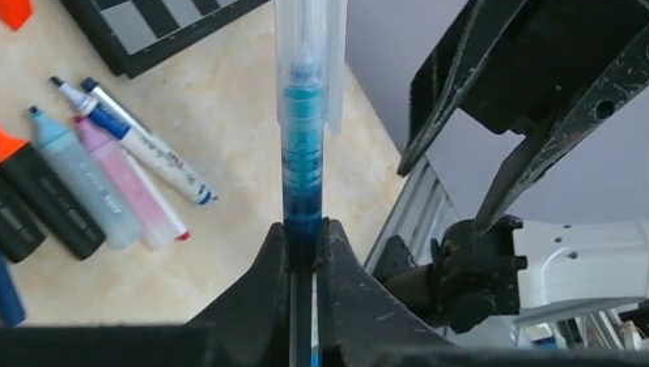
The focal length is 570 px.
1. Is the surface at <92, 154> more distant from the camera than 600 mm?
No.
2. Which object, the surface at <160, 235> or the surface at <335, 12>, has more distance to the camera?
Looks like the surface at <160, 235>.
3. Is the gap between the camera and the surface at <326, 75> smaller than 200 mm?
Yes.
